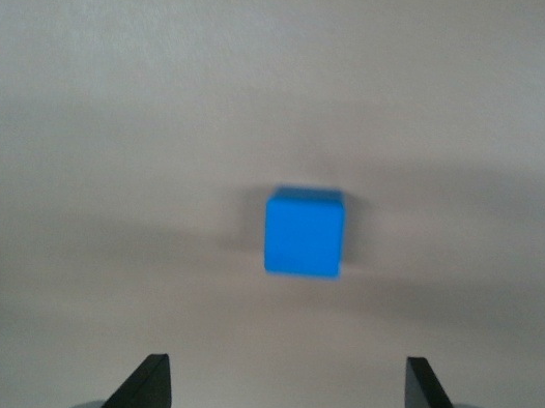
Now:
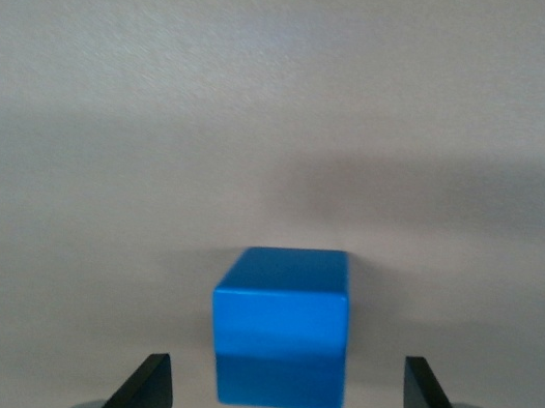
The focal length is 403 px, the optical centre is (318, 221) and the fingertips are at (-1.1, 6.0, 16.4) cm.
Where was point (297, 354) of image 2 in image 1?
[313, 245]
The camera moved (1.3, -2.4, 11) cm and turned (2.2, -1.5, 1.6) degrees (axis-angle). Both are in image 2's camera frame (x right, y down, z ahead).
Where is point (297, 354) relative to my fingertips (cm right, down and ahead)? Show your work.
Match in image 1: (313, 245)
Lens distortion: small
Without the rotation = (313, 245) rotated by (-2.2, 1.5, -1.6) degrees = (324, 261)
Parallax in y = 261 − 354 = -93 px
Pixels from centre = 261 − 221 = 40 px
Depth = (focal length × move down − pixels from centre × move ahead) / parallax = (403 × (-2.4) − 40 × 11) / (-93) = (-967.2 − 440) / (-93) = -1407.2 / (-93) = 15.1 cm
Right of the camera = (x − centre x) × depth / focal length = (297 − 318) × 15.1 / 403 = -0.8 cm
Down from the camera = (y − centre y) × depth / focal length = (354 − 221) × 15.1 / 403 = 5.0 cm
From the fingertips = (right, down, depth) − fingertips = (-0.8, 5.0, 15.1) − (-1.1, 6.0, 16.4) = (0.3, -1.0, -1.3) cm
Between the fingers? maybe
